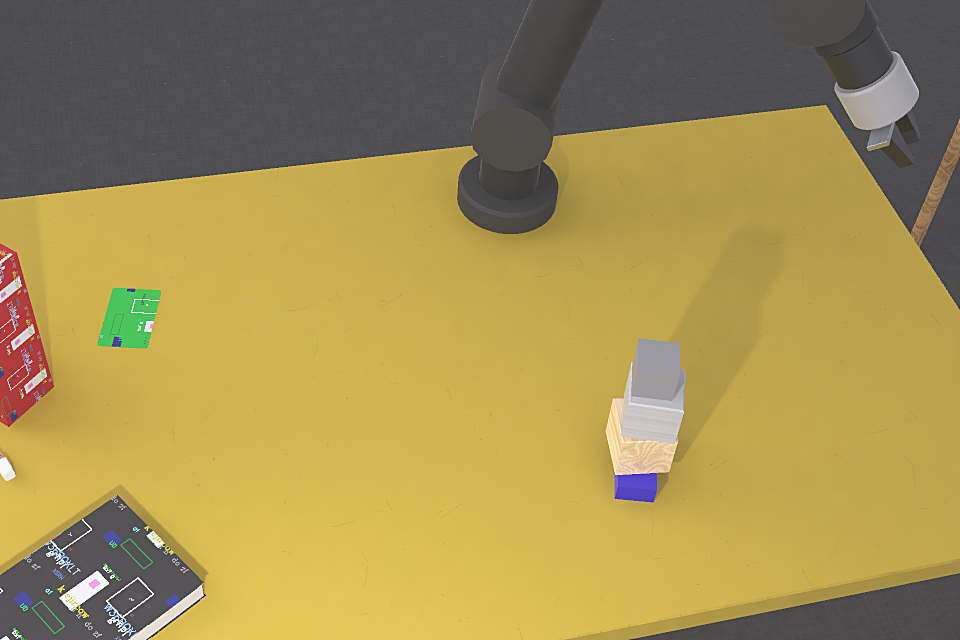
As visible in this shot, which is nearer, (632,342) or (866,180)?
(632,342)

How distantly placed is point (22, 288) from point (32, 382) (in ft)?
0.41

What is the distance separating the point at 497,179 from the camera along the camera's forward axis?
5.062 feet

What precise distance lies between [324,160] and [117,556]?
1748mm

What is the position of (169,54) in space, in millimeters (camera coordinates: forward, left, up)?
(3086, 727, 622)

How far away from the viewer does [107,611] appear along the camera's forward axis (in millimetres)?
1182

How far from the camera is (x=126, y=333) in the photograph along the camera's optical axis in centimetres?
143.1

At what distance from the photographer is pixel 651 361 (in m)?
1.23

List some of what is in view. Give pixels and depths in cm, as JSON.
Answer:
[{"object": "card", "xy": [129, 318], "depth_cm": 144.5}]

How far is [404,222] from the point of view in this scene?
62.04 inches

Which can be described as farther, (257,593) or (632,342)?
(632,342)

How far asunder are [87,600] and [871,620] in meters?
1.45

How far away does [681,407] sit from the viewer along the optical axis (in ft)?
4.09

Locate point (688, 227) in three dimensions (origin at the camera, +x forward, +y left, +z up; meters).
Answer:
(1.602, -0.254, 0.112)

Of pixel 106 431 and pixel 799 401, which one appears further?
pixel 799 401

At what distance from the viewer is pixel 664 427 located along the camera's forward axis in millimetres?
1264

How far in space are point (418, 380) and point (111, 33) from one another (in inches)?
80.03

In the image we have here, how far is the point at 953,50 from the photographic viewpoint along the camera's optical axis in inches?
129.97
